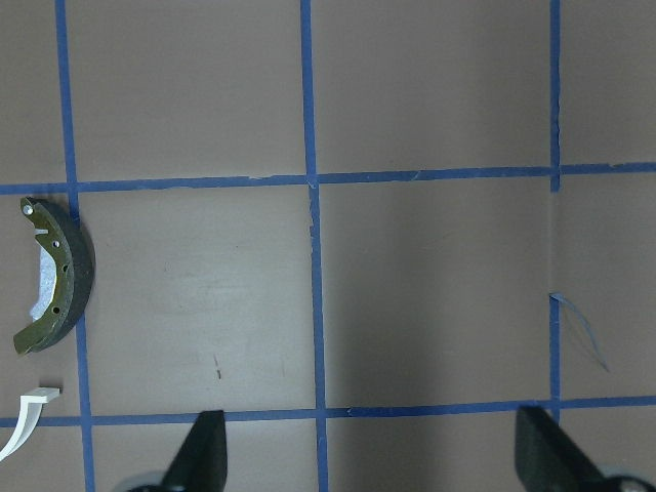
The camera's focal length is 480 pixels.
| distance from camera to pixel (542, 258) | 481 mm |
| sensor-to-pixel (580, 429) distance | 493 mm |
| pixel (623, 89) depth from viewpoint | 471 mm |
